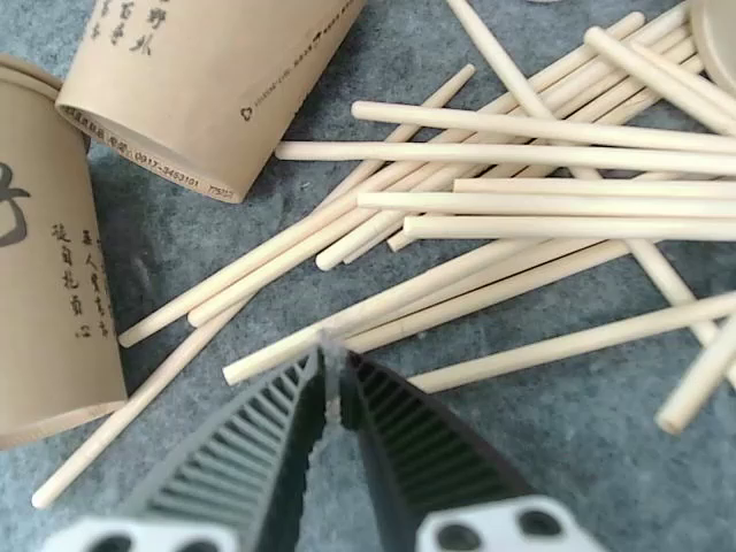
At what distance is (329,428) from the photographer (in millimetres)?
150

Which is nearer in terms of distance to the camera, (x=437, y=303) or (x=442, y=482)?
(x=442, y=482)

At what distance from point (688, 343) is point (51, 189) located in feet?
0.594

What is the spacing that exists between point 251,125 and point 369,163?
0.042 m

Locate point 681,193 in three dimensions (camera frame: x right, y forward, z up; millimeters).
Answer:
(84, 138, 22)

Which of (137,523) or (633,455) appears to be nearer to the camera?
(137,523)

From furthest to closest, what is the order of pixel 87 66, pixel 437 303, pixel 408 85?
1. pixel 408 85
2. pixel 437 303
3. pixel 87 66

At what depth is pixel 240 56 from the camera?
0.137 metres

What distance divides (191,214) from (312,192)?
0.042m

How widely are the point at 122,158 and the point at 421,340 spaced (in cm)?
12.4

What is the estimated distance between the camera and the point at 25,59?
8.02 inches

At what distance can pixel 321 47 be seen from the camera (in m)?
0.157

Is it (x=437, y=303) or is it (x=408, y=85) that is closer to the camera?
(x=437, y=303)

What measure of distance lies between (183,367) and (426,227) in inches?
3.46

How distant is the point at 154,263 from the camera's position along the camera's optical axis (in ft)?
0.569

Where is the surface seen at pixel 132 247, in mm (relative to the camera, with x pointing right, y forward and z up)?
(-79, 176, 10)

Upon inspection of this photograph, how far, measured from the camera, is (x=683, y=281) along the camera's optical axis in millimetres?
151

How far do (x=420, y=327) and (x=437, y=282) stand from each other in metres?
0.014

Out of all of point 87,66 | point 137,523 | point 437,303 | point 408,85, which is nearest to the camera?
point 137,523

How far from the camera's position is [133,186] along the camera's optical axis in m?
0.182

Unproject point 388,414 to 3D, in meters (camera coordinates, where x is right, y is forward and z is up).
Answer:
(0.004, 0.103, -0.027)

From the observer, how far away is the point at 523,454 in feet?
0.473

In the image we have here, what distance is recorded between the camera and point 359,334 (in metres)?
0.156
